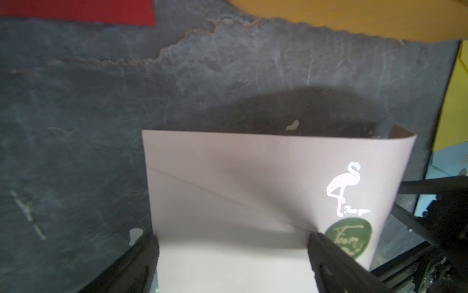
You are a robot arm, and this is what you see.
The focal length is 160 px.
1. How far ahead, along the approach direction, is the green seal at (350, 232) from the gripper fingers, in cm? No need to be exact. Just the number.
1
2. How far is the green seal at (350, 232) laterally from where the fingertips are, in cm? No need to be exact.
right 8
